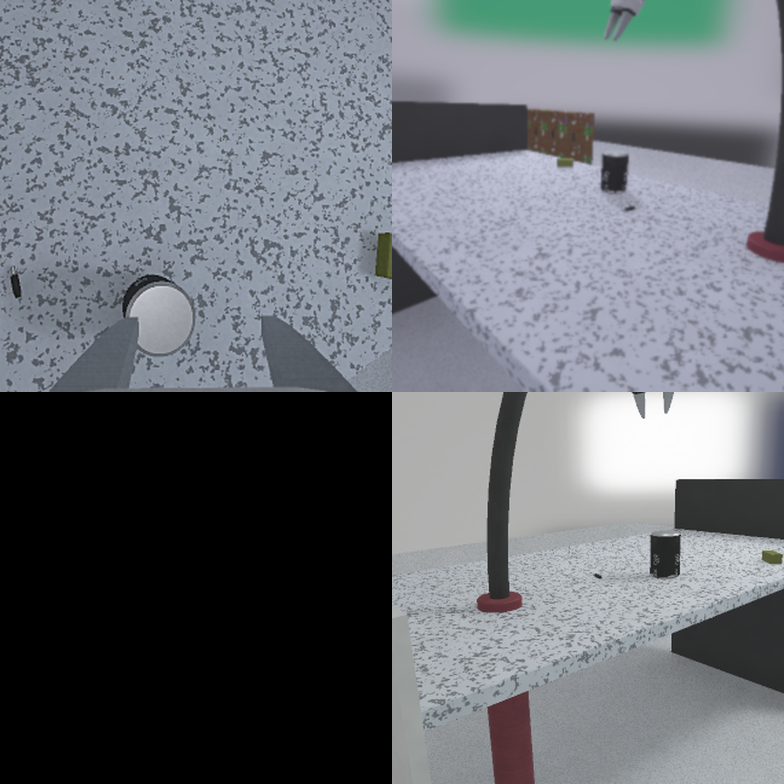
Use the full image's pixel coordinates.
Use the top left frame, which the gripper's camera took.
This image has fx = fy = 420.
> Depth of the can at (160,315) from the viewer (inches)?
17.7 in
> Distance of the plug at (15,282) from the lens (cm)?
52.0 cm
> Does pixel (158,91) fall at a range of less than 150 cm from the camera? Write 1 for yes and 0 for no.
1
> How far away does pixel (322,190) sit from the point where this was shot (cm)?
62.3 cm
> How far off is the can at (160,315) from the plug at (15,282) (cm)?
19.5 cm
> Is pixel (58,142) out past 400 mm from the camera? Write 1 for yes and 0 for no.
1
